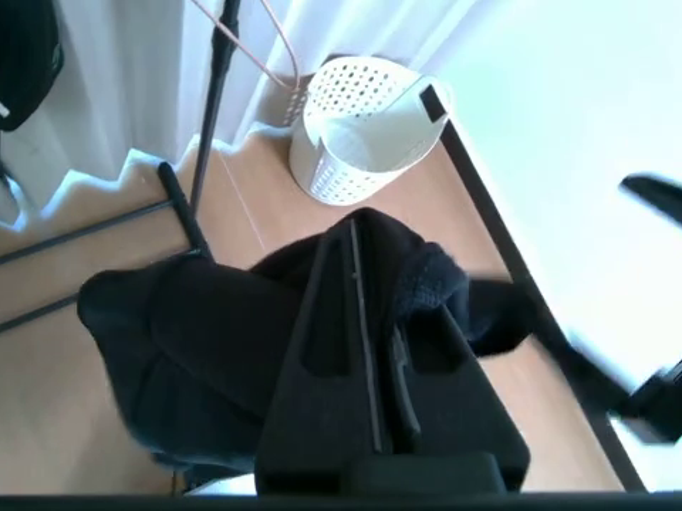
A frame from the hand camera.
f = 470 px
camera-to-point (73, 273) distance: 1.20m.
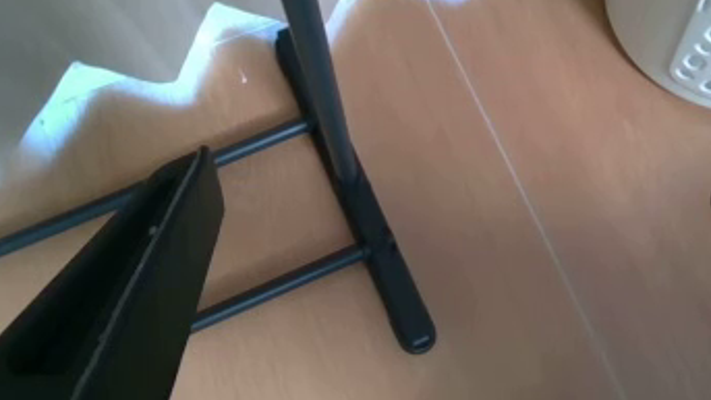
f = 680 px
camera-to-point (289, 135) distance: 0.80m.
